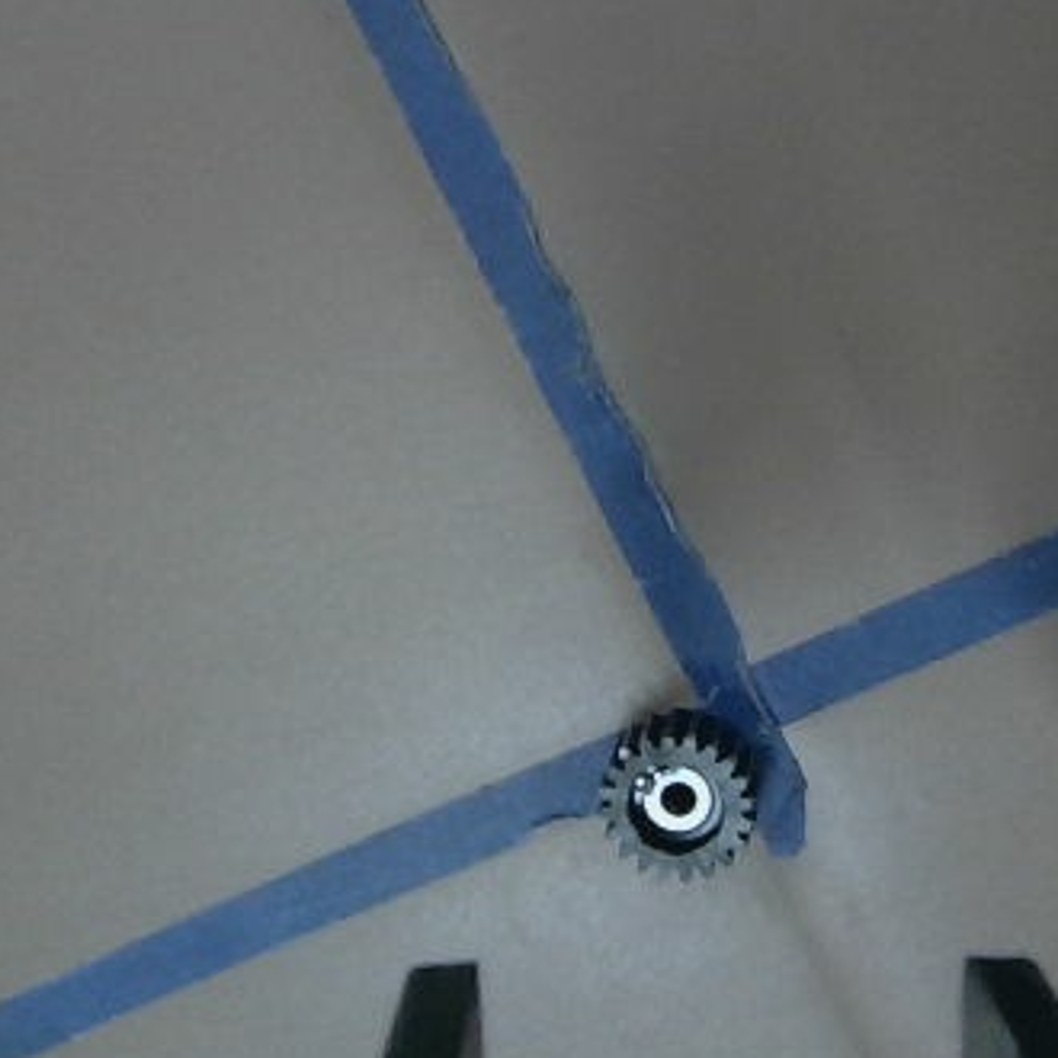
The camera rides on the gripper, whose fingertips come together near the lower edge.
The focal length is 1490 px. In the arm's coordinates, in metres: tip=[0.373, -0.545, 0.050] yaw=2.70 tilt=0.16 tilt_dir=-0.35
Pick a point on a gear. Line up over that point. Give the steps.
Gear: pixel (678, 803)
Where the gripper would land: (752, 857)
Offset right in the picture ≈ -0.011 m
Offset up in the picture ≈ 0.009 m
Picture right, in the arm's axes = (cos(yaw), sin(yaw)) = (cos(2.70), sin(2.70)) = (-0.904, 0.427)
Picture up, in the arm's axes = (-sin(yaw), cos(yaw)) = (-0.427, -0.904)
Move = offset right · picture right + offset up · picture up = -0.011 · (-0.904, 0.427) + 0.009 · (-0.427, -0.904) = (0.006, -0.013) m
Goal = tip + move = (0.373, -0.545) + (0.006, -0.013) = (0.379, -0.558) m
Distance to move = √(0.006² + (-0.013)²) = 0.014 m
Already lined up (within 0.02 m)? 0.014 < 0.02, so yes
